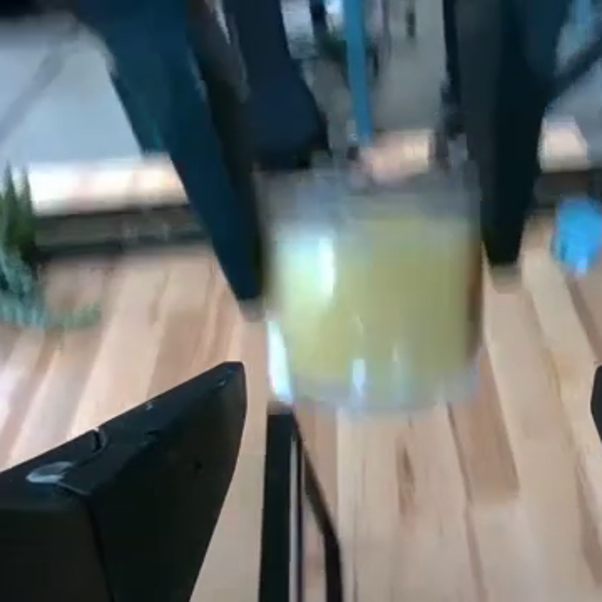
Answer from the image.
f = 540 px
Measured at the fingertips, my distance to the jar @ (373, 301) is 24 mm.
